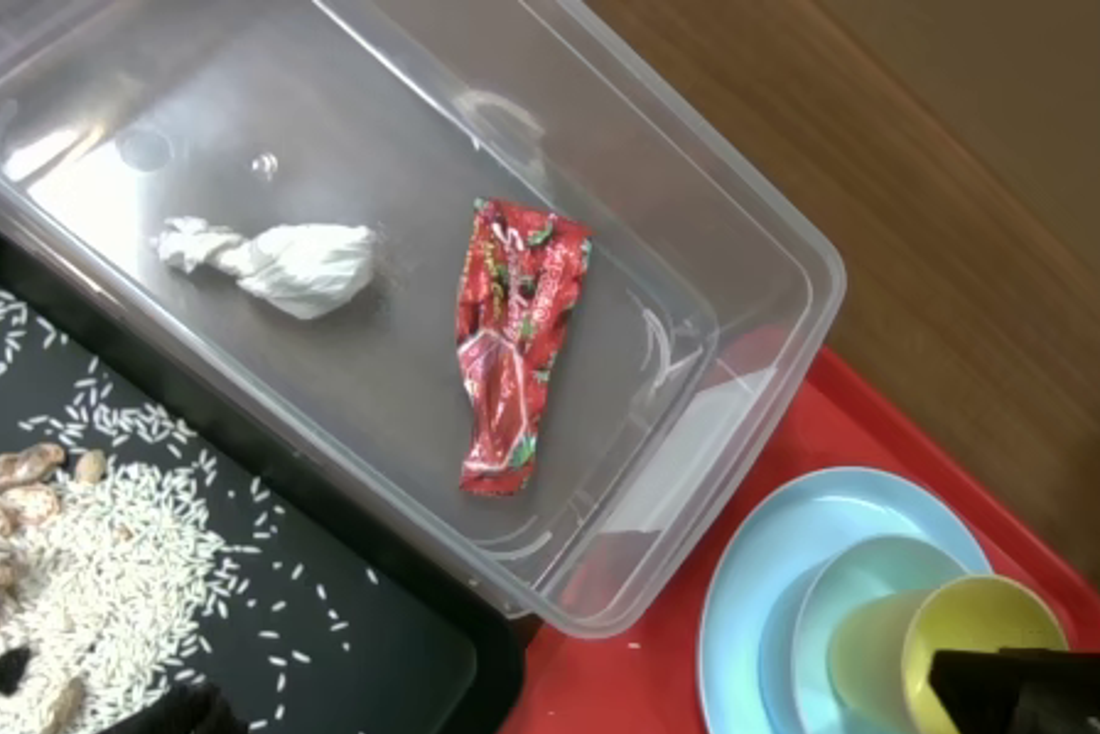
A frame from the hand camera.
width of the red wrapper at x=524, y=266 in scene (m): 0.043
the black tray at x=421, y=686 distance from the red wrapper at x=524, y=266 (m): 0.186
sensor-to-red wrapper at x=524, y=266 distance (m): 0.361
